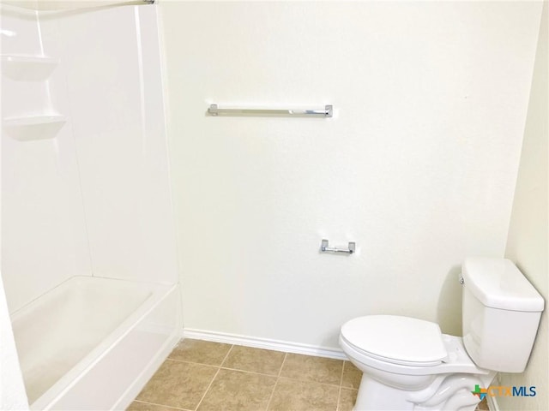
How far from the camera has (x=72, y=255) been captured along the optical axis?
235 centimetres

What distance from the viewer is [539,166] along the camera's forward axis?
62.0 inches

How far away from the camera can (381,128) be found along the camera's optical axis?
1.86 m

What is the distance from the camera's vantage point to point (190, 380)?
206cm

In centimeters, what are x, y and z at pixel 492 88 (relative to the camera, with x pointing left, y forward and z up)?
(-87, 171, 47)

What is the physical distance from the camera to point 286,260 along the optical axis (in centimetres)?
213

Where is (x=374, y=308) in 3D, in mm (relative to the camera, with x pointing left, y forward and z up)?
(-484, 2080, -501)

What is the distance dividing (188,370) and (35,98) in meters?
1.51

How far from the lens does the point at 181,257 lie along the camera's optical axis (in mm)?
2283

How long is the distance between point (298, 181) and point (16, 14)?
4.85 ft

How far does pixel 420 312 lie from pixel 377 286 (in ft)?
0.77

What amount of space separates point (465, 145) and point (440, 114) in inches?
6.6

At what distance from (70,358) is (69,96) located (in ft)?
4.21

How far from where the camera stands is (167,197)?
2166 millimetres

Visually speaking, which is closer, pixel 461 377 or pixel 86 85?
pixel 461 377

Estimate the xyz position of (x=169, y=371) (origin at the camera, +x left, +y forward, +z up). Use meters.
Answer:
(0.52, 2.12, -0.82)

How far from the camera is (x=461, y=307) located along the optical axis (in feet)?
6.54

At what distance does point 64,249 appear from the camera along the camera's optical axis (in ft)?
7.52

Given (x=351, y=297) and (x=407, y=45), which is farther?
(x=351, y=297)

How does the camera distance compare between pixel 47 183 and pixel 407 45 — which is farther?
pixel 47 183

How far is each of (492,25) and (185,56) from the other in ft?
4.24
